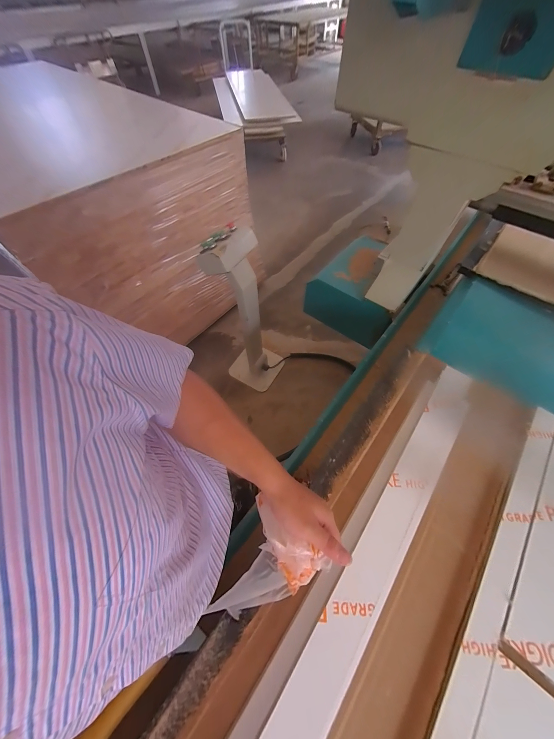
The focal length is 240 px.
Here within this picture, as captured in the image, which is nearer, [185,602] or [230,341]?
[185,602]

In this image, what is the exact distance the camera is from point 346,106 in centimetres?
66.2

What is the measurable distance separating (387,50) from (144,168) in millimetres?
975

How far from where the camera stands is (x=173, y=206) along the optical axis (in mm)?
1240

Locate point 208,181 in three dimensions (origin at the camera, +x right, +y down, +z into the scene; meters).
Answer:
(-0.374, -1.022, 1.319)

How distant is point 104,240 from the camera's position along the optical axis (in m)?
1.114

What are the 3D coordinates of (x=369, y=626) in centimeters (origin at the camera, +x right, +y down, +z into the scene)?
(13.3, 36.9, 35.3)

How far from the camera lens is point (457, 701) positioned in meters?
0.335

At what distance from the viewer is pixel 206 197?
1.367 metres

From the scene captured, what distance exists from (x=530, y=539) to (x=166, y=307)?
1689 mm

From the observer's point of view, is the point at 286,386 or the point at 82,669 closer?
the point at 82,669

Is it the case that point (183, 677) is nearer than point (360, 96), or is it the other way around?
point (183, 677)

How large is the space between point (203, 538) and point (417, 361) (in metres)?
0.606

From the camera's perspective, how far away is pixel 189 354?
1.187ft

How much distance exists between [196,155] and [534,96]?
49.91 inches

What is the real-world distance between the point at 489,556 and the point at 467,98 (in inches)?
36.19

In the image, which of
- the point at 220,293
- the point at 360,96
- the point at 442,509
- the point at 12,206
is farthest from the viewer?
the point at 220,293

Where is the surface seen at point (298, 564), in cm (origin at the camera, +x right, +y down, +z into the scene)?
(2.7, 24.6, 30.9)

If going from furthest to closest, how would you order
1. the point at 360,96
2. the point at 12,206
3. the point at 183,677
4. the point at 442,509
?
the point at 12,206 > the point at 360,96 > the point at 442,509 > the point at 183,677

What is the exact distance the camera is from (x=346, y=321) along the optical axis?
1.042 metres

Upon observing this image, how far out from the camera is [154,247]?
4.264 ft

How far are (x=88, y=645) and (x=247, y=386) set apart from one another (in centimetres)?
142.5

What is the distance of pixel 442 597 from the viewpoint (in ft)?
1.301
